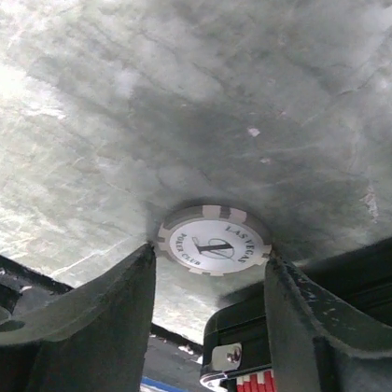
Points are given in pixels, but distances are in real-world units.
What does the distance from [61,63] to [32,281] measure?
11.6cm

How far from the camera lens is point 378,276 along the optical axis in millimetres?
127

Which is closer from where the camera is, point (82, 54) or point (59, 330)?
point (59, 330)

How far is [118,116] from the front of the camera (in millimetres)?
106

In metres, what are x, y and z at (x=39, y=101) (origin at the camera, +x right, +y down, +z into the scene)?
(-0.039, -0.024, 0.106)

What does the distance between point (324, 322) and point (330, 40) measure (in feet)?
0.192

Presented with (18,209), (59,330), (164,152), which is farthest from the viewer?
(18,209)

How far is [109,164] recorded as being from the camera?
0.121 meters

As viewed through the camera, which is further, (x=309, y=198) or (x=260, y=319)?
(x=260, y=319)

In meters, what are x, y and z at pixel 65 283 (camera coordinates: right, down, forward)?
(-0.057, 0.038, 0.180)

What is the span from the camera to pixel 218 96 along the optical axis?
0.322ft

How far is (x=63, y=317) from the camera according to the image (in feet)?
0.266

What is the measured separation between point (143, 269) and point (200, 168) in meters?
0.034

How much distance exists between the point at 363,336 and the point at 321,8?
0.207ft

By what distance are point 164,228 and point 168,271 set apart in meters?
0.034

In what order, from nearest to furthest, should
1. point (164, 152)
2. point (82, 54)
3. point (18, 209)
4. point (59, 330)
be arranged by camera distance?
point (59, 330) < point (82, 54) < point (164, 152) < point (18, 209)

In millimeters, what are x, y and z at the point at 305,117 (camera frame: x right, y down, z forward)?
(28, -20, 100)

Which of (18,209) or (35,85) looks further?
(18,209)

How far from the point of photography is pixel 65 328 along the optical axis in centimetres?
7.3

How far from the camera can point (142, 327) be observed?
0.121 m

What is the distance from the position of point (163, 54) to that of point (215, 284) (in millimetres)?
105

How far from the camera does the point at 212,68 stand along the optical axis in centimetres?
9.3

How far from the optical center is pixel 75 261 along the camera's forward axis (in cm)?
16.6
